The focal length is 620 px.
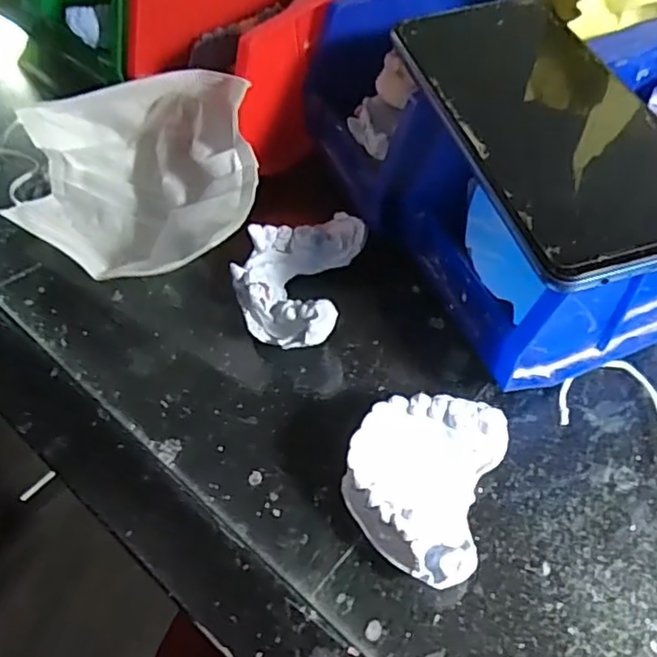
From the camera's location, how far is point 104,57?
375 millimetres

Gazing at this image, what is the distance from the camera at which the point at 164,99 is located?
1.090ft

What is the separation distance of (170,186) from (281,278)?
7.7 centimetres

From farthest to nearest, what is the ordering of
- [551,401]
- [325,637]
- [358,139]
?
[358,139]
[551,401]
[325,637]

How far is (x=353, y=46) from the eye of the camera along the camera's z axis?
31.6cm

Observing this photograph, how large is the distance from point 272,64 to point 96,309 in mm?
154

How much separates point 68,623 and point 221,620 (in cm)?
97.5

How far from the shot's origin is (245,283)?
295mm

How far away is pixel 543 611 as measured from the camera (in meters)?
0.227

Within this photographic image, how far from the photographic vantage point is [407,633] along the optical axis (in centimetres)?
22.4

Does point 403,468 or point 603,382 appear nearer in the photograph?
point 403,468

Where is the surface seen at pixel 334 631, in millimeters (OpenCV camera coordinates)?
(2, 111, 227)

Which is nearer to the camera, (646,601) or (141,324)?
(646,601)

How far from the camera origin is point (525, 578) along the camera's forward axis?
23.4 centimetres

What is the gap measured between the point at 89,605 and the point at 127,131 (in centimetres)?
96.4

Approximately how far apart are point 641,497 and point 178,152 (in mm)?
270

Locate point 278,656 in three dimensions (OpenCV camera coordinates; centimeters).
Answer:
(-1.8, 11.7, 22.2)

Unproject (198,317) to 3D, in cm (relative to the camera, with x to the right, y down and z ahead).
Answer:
(-6.6, -0.6, 31.4)

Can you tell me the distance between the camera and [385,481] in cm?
23.5

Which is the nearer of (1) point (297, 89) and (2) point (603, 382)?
(2) point (603, 382)

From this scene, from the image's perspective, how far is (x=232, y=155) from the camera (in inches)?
11.52

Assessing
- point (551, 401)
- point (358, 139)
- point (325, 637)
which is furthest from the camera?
point (358, 139)

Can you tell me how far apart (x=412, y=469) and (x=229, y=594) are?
0.277 ft
